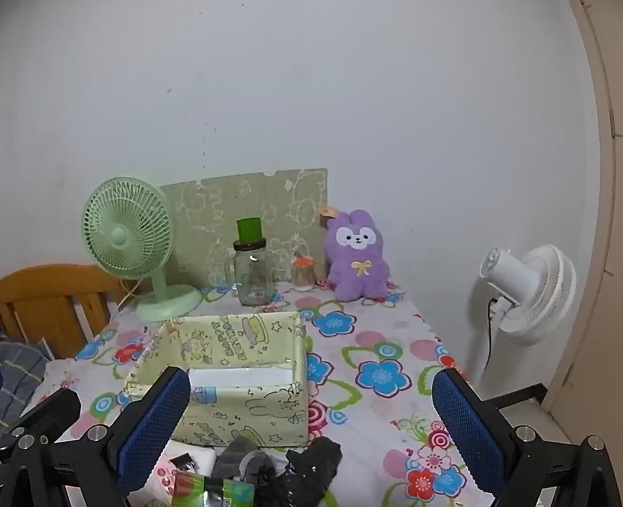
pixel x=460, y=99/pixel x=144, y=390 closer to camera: pixel x=144, y=390
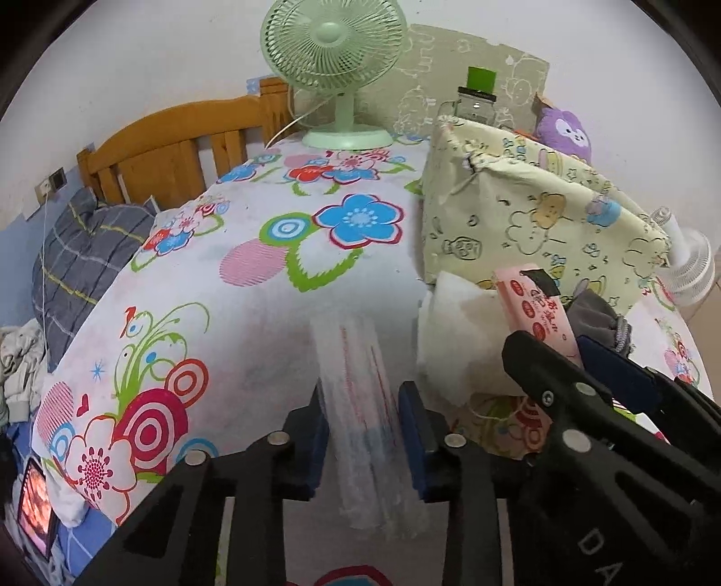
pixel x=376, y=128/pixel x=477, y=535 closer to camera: pixel x=477, y=535
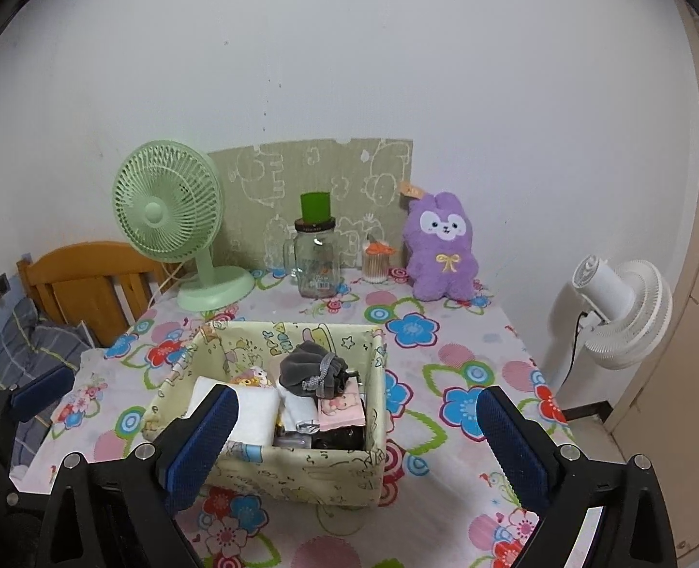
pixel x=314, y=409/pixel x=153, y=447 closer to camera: pixel x=153, y=447
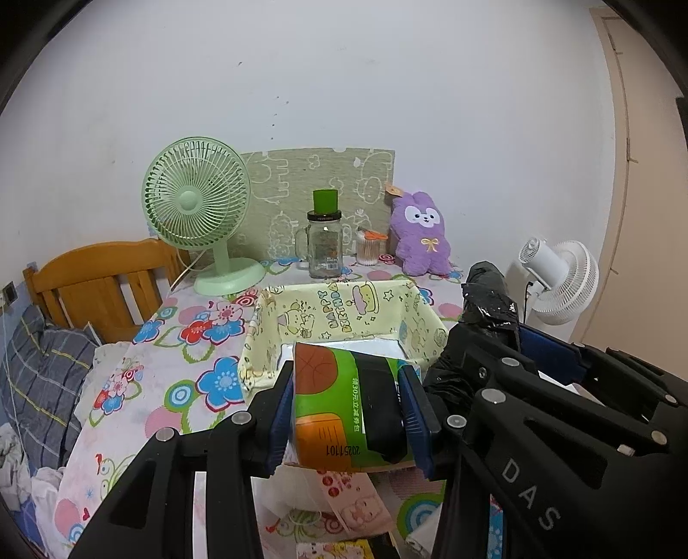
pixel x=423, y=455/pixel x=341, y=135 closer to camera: pixel x=423, y=455
